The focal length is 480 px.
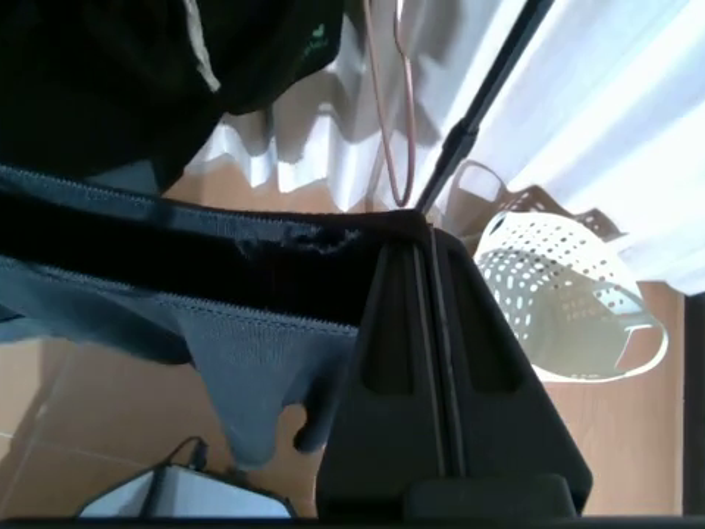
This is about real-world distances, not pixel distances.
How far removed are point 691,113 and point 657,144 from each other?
3.85 inches

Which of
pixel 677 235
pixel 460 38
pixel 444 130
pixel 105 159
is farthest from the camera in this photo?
pixel 677 235

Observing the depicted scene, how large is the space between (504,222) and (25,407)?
118.5cm

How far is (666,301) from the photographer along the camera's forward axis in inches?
55.93

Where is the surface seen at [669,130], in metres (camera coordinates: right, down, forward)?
(0.560, -0.238, 0.801)

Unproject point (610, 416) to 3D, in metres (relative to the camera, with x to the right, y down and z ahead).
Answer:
(0.733, 0.433, 1.300)

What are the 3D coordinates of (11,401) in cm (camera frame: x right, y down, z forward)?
(-78.7, 31.8, 114.9)

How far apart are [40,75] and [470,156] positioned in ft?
2.881

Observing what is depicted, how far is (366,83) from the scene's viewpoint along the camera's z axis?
0.868 meters

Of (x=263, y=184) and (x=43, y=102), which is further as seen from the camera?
(x=263, y=184)

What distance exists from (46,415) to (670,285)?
5.759 feet

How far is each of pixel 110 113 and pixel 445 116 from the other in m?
0.598

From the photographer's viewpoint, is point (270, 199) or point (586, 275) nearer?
point (586, 275)

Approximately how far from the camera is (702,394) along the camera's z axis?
4.194 ft

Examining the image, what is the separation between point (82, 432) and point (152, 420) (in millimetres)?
151

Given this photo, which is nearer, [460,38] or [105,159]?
[105,159]

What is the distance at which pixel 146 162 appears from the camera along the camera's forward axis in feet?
1.974

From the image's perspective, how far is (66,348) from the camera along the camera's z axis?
119.4 centimetres

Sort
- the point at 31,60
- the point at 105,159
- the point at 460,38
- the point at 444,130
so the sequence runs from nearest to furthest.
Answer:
the point at 31,60 < the point at 105,159 < the point at 460,38 < the point at 444,130

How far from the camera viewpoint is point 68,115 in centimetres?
49.9

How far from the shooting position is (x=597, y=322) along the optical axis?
1.172 m

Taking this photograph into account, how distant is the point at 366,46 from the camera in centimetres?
78.7

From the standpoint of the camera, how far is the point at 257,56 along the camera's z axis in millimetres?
602
